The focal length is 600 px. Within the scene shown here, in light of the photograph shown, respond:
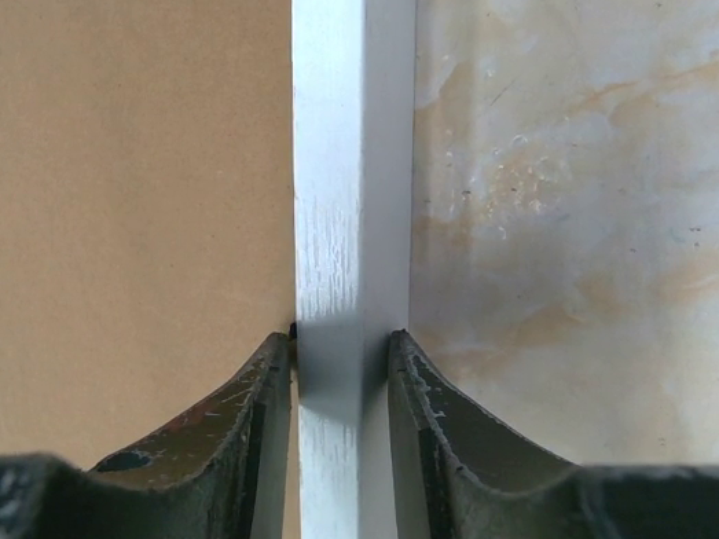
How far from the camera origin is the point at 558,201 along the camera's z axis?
132mm

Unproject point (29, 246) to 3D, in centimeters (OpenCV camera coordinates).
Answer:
(-12.4, -0.9, 22.1)

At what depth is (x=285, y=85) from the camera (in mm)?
155

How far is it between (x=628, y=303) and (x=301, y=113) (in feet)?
0.27

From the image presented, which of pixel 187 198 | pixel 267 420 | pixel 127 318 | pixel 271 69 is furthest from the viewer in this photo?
pixel 127 318

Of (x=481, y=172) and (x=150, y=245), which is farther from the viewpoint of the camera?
(x=150, y=245)

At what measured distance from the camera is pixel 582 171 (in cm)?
12.8

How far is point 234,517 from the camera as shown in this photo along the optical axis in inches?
2.74

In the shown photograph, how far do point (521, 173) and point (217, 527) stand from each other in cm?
10.2

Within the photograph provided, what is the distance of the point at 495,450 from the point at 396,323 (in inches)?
2.83

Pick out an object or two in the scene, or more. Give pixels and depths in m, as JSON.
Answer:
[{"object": "moulding", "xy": [352, 138], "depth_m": 0.129}, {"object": "board", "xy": [36, 164], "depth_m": 0.209}]

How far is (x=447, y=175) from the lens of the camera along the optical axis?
0.14 metres

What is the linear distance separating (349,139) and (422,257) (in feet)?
0.12

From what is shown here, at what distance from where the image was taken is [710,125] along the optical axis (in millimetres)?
115

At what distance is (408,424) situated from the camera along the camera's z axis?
0.10 meters

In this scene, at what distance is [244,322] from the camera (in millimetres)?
179

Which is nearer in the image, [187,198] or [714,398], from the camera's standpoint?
[714,398]

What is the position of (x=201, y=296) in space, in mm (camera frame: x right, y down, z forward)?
(-49, 8, 184)
